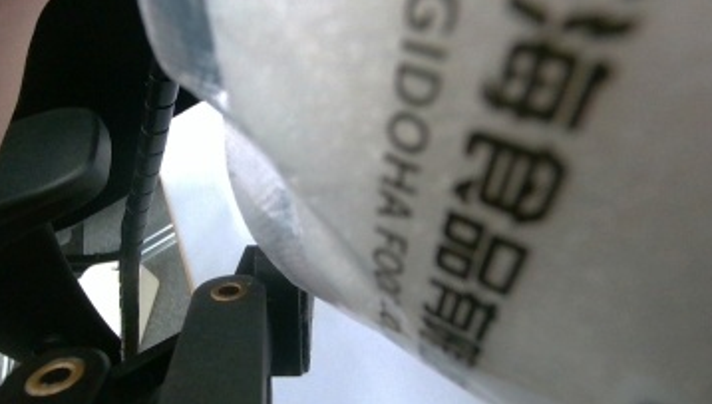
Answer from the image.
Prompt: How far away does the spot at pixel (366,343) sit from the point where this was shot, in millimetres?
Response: 209 millimetres

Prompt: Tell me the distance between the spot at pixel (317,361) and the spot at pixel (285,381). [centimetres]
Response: 1.8 centimetres

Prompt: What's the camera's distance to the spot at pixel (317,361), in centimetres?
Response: 21.0 centimetres

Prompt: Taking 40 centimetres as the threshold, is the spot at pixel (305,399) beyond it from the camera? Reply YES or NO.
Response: NO

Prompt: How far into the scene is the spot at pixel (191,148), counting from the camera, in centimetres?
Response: 34.2 centimetres

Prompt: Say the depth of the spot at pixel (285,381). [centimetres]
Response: 20.9 centimetres

